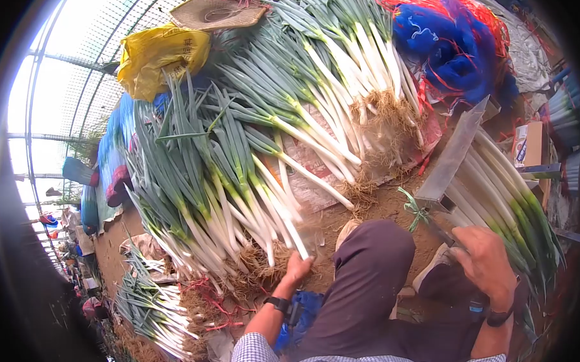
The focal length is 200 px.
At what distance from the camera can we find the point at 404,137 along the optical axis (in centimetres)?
58.4

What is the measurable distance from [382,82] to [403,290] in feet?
2.488

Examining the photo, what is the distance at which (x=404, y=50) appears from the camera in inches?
22.28

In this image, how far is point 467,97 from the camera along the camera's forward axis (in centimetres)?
46.8

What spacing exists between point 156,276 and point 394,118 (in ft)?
4.901

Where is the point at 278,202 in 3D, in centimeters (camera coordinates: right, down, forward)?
(-4.3, 7.7, 71.5)

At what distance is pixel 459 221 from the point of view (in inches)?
13.63

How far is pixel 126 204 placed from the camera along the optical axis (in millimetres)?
1233

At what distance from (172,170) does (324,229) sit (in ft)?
2.001

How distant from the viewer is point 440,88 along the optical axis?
534 mm

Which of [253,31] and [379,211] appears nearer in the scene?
[379,211]

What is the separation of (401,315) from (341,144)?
0.739 metres

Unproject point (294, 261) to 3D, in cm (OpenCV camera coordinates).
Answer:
(1.3, 23.8, 54.9)

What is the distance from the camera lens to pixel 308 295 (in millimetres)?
751

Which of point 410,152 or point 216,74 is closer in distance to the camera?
point 410,152

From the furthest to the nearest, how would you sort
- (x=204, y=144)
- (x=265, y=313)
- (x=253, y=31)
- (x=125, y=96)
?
(x=125, y=96), (x=253, y=31), (x=204, y=144), (x=265, y=313)

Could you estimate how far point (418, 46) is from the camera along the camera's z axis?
1.626 ft

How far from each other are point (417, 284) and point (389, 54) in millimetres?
835

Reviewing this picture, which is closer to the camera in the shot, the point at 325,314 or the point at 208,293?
the point at 325,314

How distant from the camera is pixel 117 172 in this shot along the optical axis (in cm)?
101.1

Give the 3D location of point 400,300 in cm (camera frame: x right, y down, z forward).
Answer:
(44.4, 47.7, 58.8)

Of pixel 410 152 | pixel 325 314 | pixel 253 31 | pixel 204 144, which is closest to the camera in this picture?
pixel 325 314

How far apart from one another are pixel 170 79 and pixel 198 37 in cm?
23.7
